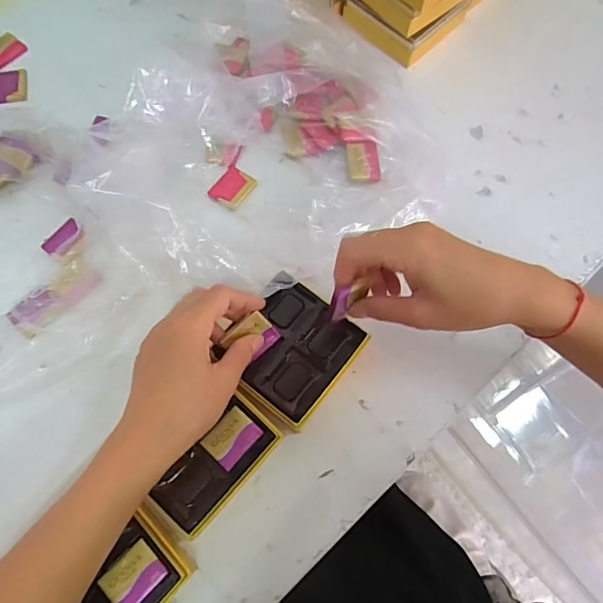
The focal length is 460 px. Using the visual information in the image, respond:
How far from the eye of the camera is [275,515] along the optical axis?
35.3 cm

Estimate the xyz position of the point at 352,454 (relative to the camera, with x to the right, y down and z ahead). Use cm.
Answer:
(4.1, 12.3, 36.7)

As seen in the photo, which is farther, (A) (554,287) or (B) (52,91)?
(B) (52,91)

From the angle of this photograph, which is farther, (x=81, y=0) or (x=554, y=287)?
(x=81, y=0)

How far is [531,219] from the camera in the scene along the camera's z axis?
444 millimetres

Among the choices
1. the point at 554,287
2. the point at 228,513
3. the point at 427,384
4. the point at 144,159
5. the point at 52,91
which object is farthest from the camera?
the point at 52,91

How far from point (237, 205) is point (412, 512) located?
0.386 meters

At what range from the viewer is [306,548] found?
34.4 cm

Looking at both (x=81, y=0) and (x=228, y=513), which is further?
(x=81, y=0)

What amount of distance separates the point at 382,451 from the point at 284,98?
320 mm

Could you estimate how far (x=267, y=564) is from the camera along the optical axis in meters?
0.340

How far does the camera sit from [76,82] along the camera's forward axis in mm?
488

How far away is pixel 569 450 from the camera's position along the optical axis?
0.756 m

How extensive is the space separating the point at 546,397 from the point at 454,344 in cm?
49.0

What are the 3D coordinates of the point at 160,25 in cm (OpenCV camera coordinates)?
(-16.3, -31.9, 52.7)

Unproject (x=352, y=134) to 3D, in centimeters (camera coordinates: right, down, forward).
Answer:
(5.0, -16.4, 44.9)

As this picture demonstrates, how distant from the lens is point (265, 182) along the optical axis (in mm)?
449

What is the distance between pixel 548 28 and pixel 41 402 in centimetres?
66.7

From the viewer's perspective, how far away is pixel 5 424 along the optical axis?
0.376 m

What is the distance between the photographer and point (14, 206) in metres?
0.438

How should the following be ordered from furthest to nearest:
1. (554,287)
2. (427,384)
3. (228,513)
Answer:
(427,384) > (228,513) > (554,287)

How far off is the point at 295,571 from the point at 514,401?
23.05 inches

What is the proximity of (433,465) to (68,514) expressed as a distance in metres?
0.659
